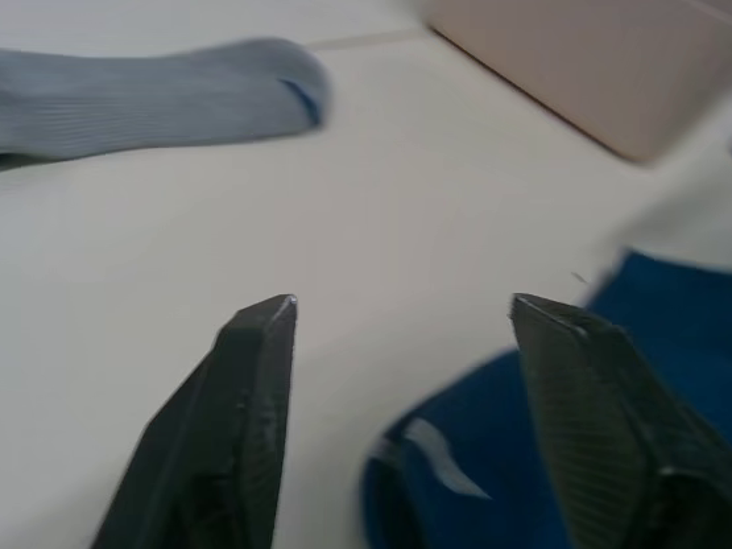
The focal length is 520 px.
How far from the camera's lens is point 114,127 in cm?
22.1

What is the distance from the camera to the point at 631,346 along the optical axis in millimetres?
72

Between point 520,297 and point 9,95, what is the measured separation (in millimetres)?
204

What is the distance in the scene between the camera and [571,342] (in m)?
0.075

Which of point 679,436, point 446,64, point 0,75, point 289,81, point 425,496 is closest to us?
point 679,436

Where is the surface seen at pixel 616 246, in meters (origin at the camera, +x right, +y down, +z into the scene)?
(0.134, -0.015, 0.277)

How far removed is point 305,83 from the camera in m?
0.270

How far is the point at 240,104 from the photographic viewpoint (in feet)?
0.830

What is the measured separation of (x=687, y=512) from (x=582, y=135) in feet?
1.123

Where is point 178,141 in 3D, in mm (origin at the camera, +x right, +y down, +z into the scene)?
(-87, -61, 236)

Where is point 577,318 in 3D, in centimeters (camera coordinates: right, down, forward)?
(3.3, 0.7, 8.1)

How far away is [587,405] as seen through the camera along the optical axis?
0.229 ft

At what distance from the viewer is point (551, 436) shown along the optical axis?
0.270 ft

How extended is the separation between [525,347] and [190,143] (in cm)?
19.6

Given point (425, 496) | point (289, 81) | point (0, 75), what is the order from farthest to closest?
point (289, 81) → point (0, 75) → point (425, 496)

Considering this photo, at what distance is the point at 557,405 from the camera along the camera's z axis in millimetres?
80

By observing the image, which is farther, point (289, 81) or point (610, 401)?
point (289, 81)

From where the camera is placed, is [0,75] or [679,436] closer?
[679,436]

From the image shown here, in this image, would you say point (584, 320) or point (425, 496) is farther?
point (425, 496)

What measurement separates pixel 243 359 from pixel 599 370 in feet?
0.154

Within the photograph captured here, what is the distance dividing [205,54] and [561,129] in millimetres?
236

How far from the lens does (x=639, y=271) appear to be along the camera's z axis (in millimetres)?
259

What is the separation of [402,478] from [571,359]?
0.077 metres
